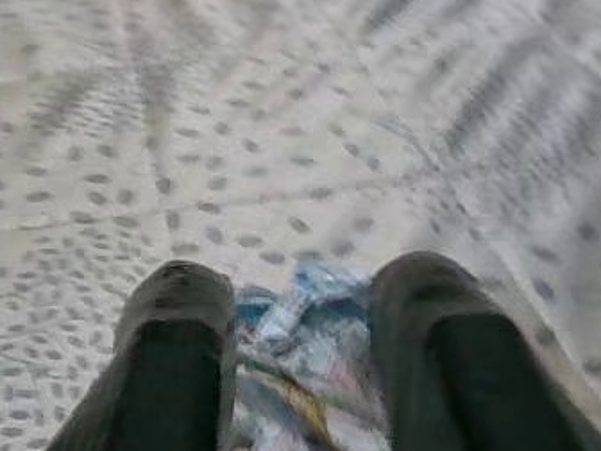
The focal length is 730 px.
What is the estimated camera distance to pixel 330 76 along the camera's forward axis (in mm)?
309

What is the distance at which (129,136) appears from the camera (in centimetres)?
26.9

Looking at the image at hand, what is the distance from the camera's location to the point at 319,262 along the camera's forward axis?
0.22 metres

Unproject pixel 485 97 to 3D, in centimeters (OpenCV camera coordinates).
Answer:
(7.4, -5.1, 29.9)

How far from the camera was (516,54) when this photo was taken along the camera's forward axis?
1.078 feet

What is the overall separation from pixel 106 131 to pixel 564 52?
20.3cm

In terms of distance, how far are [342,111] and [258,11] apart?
0.322 ft

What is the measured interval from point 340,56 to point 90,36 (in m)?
0.12

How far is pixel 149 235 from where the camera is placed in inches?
8.99

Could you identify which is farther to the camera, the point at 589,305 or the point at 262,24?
the point at 262,24

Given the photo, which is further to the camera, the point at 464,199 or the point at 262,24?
the point at 262,24

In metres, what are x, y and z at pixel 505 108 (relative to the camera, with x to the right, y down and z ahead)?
(0.080, -0.046, 0.292)

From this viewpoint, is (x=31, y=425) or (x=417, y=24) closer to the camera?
(x=31, y=425)

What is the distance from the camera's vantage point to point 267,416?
0.15m

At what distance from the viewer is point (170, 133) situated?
272 millimetres

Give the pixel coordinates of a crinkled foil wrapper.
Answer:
(299, 435)

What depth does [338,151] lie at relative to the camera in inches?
10.46
